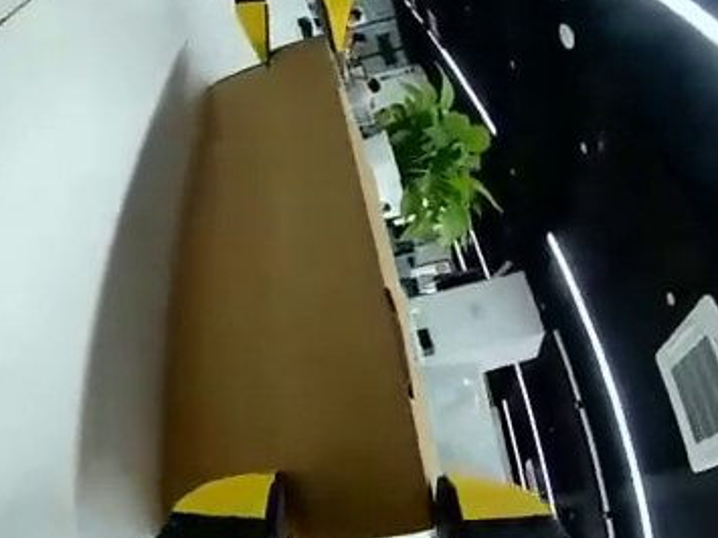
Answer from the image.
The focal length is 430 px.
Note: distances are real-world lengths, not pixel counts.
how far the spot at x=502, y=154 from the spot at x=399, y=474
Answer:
5.43 m
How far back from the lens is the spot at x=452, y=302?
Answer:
5.59 m
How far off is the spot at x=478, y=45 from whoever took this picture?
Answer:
4.54 m
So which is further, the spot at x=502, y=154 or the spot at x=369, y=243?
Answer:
the spot at x=502, y=154
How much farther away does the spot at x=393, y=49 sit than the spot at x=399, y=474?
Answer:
5.19 m
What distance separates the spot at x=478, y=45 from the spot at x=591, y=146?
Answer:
2.29 m
